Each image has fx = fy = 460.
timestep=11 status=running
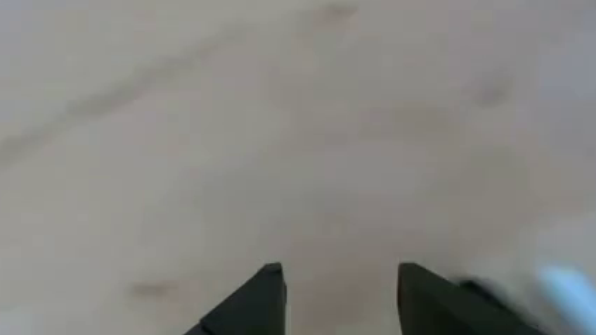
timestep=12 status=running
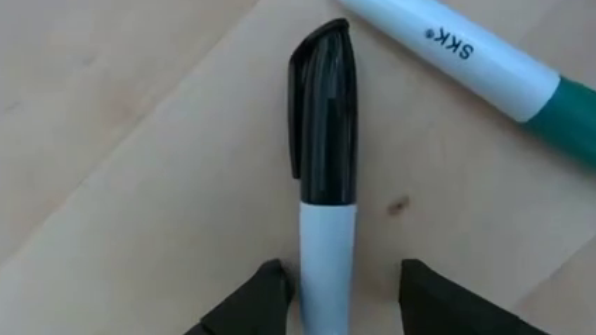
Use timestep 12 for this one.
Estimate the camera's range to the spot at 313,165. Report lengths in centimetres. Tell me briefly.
9.0 centimetres, roughly.

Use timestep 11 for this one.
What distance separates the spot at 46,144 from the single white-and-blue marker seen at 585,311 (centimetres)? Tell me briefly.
Around 16.5 centimetres.

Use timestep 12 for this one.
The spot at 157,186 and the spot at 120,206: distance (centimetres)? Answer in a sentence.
I get 1.0 centimetres.

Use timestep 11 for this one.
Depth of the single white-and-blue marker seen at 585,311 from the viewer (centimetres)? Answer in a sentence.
Its depth is about 12.1 centimetres.

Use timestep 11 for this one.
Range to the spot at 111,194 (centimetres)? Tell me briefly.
13.9 centimetres, roughly.

